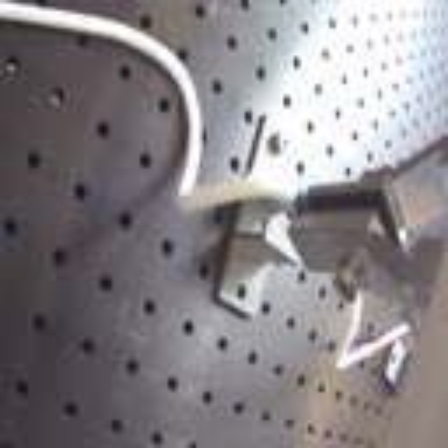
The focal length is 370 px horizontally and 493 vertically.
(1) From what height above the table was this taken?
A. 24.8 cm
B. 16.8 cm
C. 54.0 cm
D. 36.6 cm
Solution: B
